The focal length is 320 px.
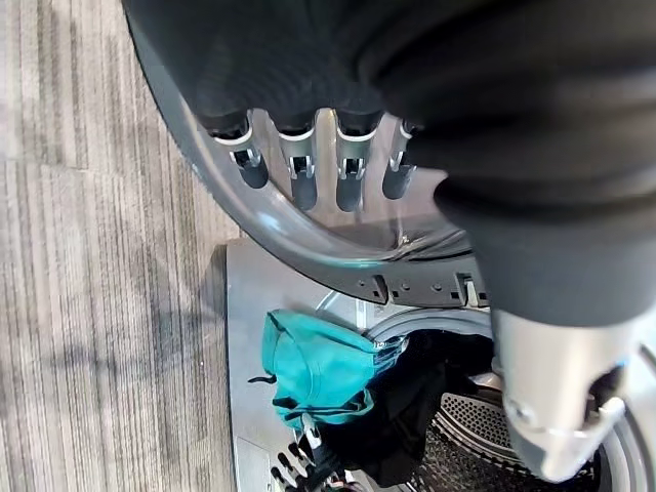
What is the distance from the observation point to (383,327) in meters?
0.422

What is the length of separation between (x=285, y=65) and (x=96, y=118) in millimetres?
488

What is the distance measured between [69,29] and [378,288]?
50.8 cm

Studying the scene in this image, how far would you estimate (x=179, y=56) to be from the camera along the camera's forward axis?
0.074 metres

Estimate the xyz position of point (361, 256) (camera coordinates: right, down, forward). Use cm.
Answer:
(2.7, -0.8, 32.6)

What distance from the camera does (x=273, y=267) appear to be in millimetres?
504

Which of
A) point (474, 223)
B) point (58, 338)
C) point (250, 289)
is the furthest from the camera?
point (250, 289)

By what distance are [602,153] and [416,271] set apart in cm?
29.1

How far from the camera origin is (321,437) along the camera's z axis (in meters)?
0.437

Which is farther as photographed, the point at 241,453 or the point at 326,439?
the point at 241,453

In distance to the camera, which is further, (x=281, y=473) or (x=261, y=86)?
(x=281, y=473)

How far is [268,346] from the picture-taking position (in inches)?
18.63

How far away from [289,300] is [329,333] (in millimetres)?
86

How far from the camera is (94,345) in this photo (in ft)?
1.395

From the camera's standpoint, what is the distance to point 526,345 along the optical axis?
0.077m

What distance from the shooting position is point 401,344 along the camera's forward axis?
1.423 ft

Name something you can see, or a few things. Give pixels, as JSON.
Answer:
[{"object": "black garment", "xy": [410, 411]}]

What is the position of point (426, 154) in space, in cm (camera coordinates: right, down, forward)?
(2.0, -2.4, 7.0)
